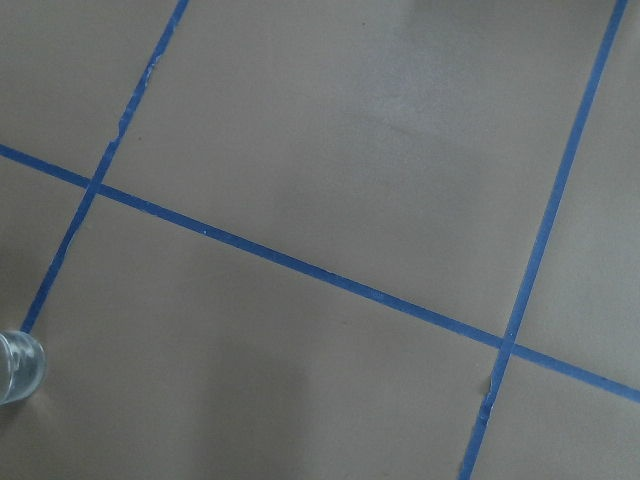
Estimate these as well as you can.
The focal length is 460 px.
Work out how far pixel x=208, y=353 is from the camera's viewpoint. Answer in centimeters. Number only.
40.7
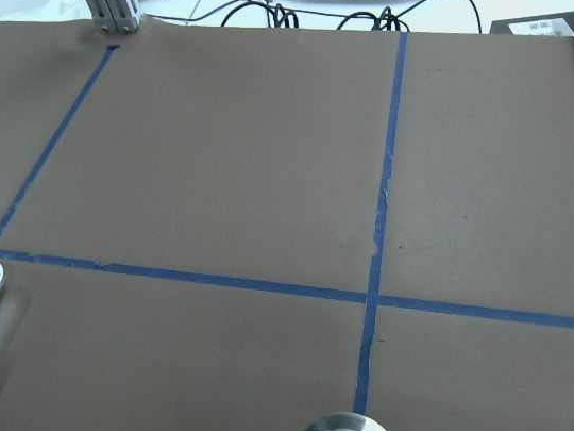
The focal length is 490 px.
Work out how far pixel x=475, y=316 is from the camera's viewpoint. Answer in centimeters. Number only.
41.2
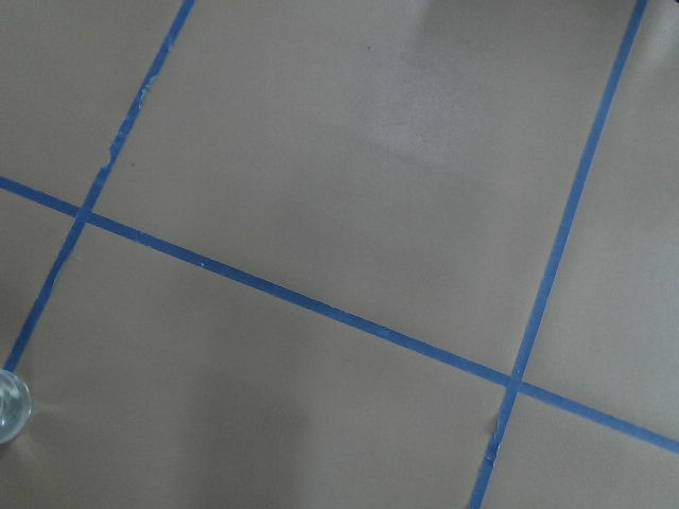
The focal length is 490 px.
Work out how far pixel x=210, y=457 is from the camera's viewpoint. Answer in centimeters. Number only.
40.5
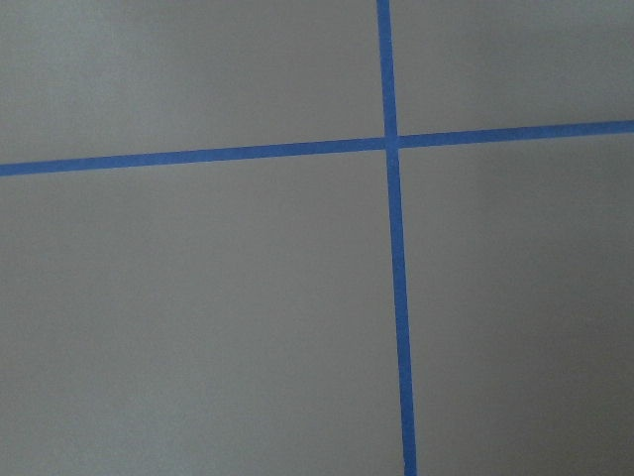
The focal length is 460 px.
Work out how far pixel x=162, y=279 is from the camera's viewpoint. Answer in centimeters. Number only.
37.6
